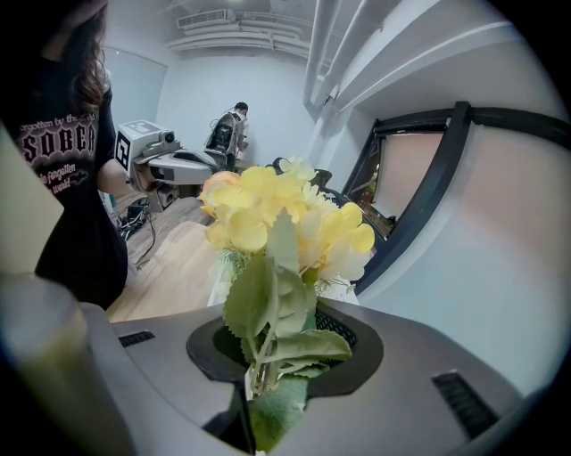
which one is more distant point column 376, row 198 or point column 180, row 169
The more distant is point column 376, row 198.
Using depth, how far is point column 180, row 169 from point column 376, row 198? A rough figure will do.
Straight line: 1.6 metres.
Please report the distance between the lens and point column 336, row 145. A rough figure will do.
Its depth is about 1.2 metres.
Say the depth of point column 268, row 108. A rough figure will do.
Looks like 1.7 metres.
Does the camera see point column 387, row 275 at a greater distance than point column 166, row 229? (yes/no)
no
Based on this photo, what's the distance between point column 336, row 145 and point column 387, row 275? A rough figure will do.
Approximately 1.2 metres.
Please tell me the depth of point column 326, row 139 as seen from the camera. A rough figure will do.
The camera is 1.6 metres from point column 326, row 139.
